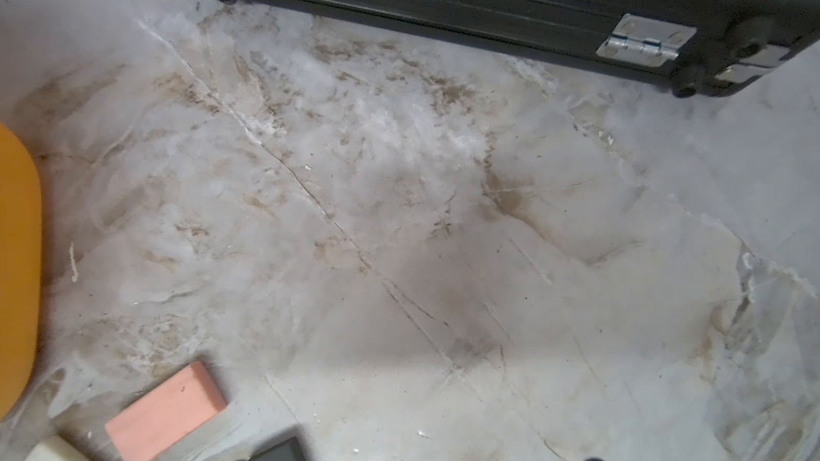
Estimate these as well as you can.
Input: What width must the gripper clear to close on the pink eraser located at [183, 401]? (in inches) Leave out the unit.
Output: 1.0
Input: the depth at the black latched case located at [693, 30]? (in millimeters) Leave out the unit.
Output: 149
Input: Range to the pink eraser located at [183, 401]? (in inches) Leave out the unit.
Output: 6.3
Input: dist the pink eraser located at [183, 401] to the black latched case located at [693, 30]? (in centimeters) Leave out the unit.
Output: 26.9
